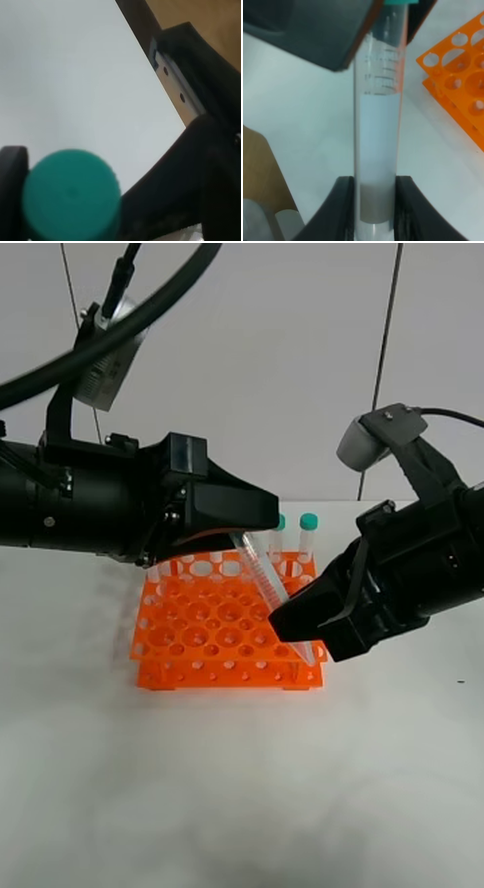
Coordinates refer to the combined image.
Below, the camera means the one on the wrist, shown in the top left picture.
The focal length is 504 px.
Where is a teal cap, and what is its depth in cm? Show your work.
Location: (72, 196)
Edges: (22, 202), (120, 202)
Size in the image = 120 - 22 = 98 px
Physical size ~ 2.1 cm
Distance from the camera = focal length * physical size / size in the image = 504 * 2.1 / 98 = 10.8 cm
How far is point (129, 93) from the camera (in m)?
0.595
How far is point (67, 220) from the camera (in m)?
0.103
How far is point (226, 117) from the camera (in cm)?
17.5
